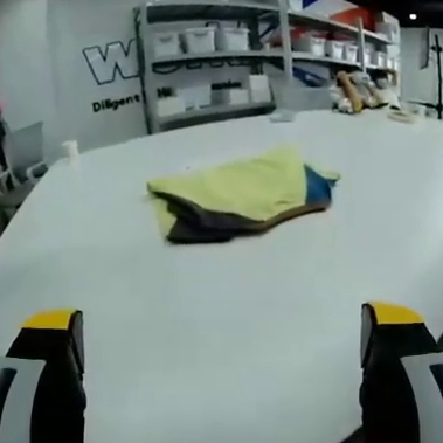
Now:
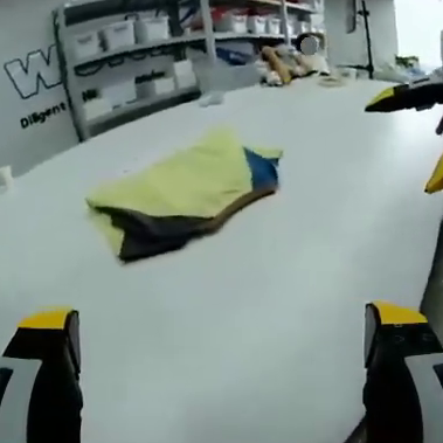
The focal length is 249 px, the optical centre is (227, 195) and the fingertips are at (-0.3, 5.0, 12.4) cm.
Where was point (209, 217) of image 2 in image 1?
[259, 220]
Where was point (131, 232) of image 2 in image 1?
[183, 219]
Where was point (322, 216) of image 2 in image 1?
[365, 240]
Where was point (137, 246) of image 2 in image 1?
[187, 232]
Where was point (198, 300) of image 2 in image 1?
[231, 290]
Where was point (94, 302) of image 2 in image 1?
[132, 273]
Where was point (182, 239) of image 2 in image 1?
[231, 234]
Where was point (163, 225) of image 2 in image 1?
[214, 218]
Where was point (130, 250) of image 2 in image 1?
[179, 234]
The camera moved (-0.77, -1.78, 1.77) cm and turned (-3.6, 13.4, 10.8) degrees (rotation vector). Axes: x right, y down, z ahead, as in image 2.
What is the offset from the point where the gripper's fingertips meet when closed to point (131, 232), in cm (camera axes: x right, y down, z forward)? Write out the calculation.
In image 1: (183, 219)
Lens distortion: too large to triangulate
Depth ≈ 33.4 cm
Right of the camera ≈ -13.6 cm
Down from the camera ≈ 5.2 cm
Offset = (right, down, depth) - fingertips = (-13.6, 5.2, 33.4) - (-0.3, 5.0, 12.4) = (-13.3, 0.2, 21.0) cm
Would closing now pinch that exact spot? no
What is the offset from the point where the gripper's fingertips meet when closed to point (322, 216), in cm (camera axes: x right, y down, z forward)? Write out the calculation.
In image 1: (365, 240)
Lens distortion: too large to triangulate
Depth ≈ 31.4 cm
Right of the camera ≈ 12.7 cm
Down from the camera ≈ 2.9 cm
Offset = (right, down, depth) - fingertips = (12.7, 2.9, 31.4) - (-0.3, 5.0, 12.4) = (13.0, -2.1, 19.0) cm
Would closing now pinch that exact spot? no
